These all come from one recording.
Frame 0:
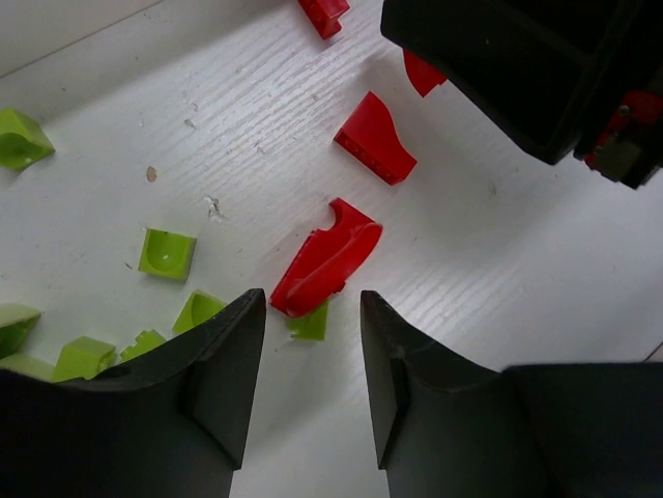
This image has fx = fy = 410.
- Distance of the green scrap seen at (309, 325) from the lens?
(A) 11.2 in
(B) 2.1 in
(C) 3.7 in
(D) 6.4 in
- (D)
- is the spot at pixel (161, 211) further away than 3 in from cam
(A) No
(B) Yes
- (B)
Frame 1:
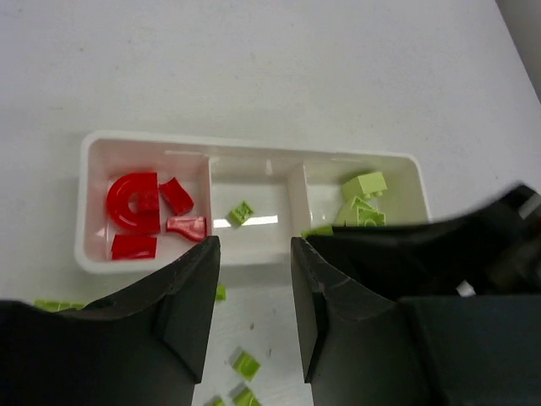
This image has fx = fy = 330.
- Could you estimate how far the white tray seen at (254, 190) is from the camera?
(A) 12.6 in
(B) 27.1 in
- (A)
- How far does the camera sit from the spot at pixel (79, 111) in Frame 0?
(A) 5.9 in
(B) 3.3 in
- (A)
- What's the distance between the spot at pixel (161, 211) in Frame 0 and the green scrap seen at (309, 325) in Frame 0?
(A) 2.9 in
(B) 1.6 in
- (A)
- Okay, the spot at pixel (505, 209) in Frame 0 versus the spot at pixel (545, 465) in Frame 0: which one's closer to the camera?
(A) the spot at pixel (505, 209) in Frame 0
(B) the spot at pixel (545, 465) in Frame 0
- (B)
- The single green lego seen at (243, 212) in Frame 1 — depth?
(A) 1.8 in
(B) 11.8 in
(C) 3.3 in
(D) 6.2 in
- (B)
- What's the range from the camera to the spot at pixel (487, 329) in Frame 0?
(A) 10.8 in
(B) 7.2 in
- (B)
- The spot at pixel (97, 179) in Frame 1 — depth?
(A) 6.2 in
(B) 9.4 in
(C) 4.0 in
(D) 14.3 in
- (B)
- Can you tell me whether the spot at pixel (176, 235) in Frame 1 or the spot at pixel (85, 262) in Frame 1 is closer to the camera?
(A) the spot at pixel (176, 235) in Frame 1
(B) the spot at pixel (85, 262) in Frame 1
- (B)
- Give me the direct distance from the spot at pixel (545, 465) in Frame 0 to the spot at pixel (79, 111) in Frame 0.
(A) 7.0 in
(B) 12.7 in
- (A)
